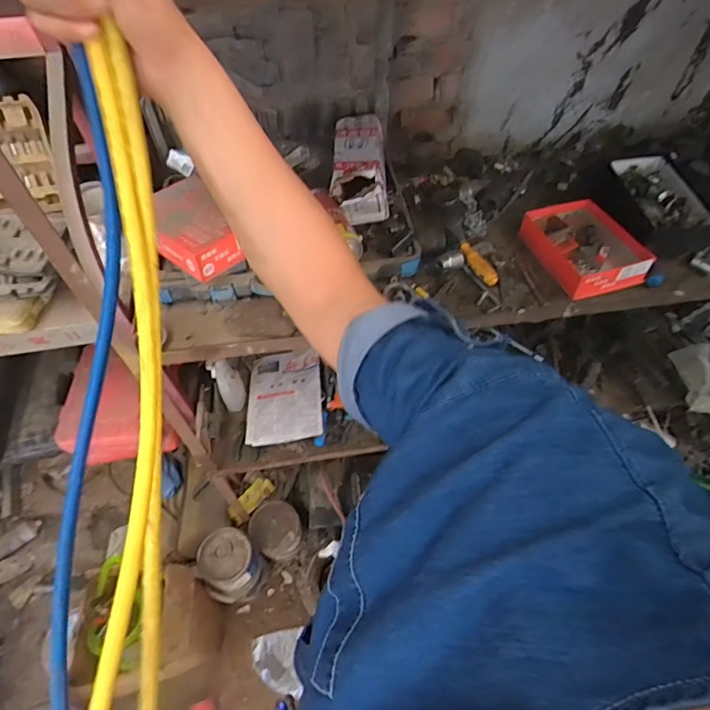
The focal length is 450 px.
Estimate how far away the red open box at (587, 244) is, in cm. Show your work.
Edge pixels: (534, 209), (626, 289)
Real size ~ 23.3 cm
Size in the image = sqrt((626 - 534)**2 + (289 - 209)**2) = 122 px
Distance from the camera = focal length * real size / size in the image = 450 * 23.3 / 122 = 85.9 cm
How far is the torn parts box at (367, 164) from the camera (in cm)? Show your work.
Edge pixels: (353, 116), (361, 225)
Real size ~ 21.7 cm
Size in the image = sqrt((361 - 353)**2 + (225 - 116)**2) = 109 px
Distance from the camera = focal length * real size / size in the image = 450 * 21.7 / 109 = 89.6 cm
